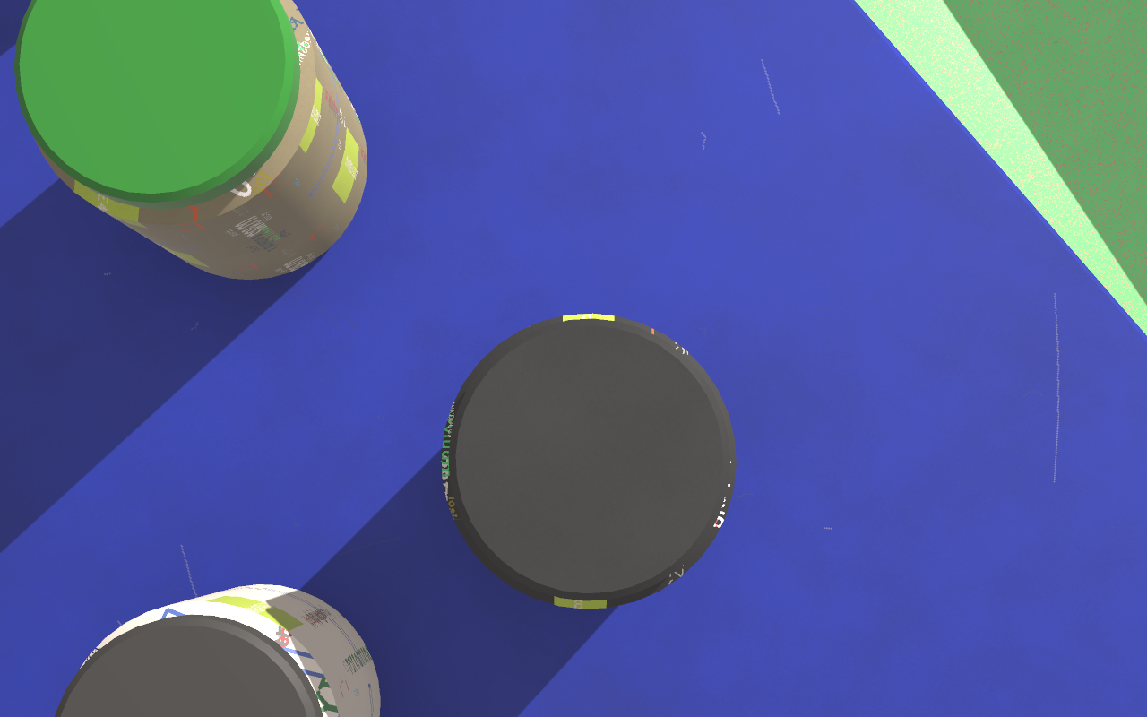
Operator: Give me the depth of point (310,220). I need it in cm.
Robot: 56.3 cm or so.
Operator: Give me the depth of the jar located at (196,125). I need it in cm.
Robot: 47.3 cm or so.
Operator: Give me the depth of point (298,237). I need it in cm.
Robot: 57.1 cm or so.
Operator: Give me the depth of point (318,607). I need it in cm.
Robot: 58.6 cm or so.
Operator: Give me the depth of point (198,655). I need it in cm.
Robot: 48.5 cm or so.
